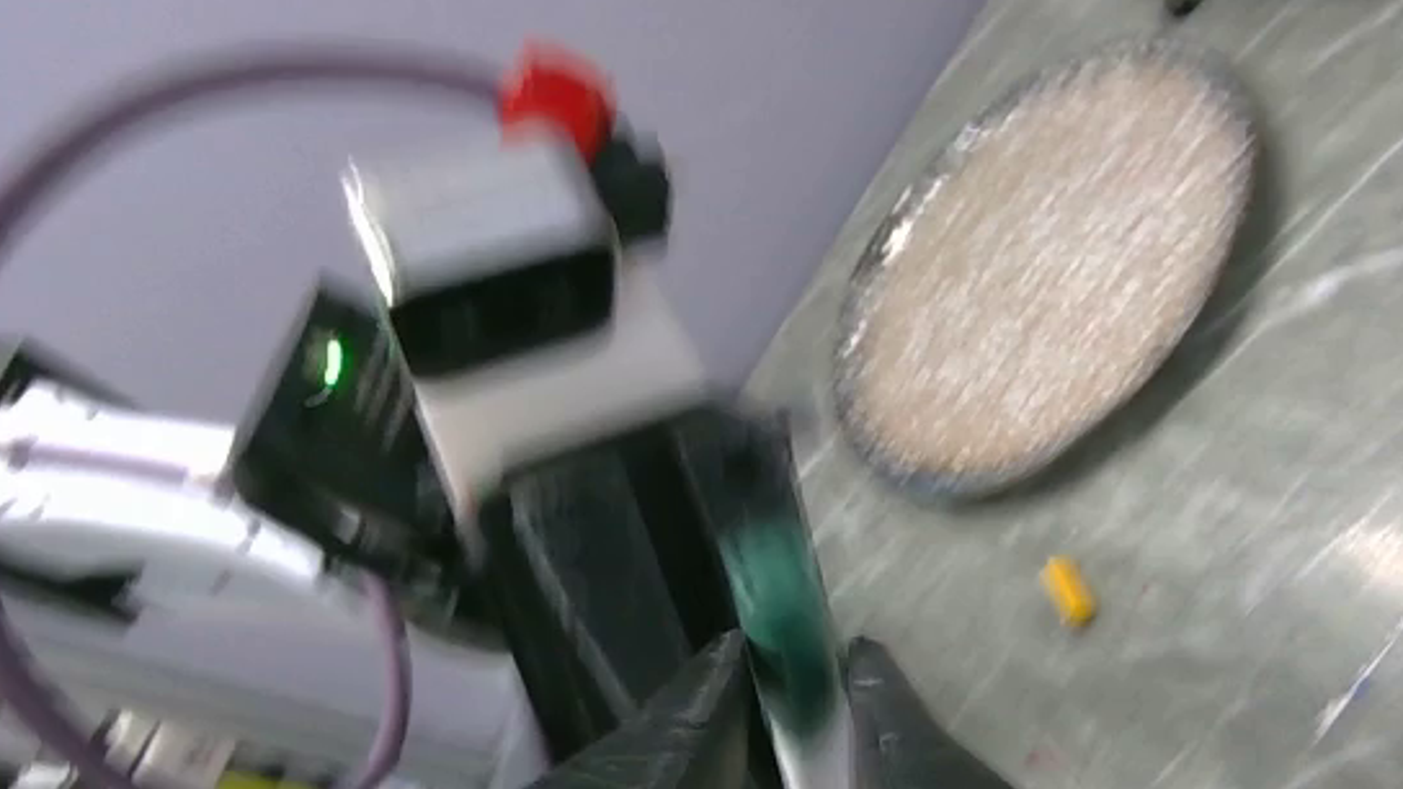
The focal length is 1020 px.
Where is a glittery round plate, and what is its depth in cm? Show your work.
Location: (1032, 279)
Edge pixels: (870, 463), (1221, 65)
Size in pixels = sqrt((1221 - 870)^2 + (463 - 65)^2) = 531 px
Real size ≈ 26.5 cm
Distance = focal length * real size / size in pixels = 1020 * 26.5 / 531 = 50.9 cm
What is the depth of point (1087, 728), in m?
0.424
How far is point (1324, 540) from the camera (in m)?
0.380
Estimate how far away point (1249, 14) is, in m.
0.516
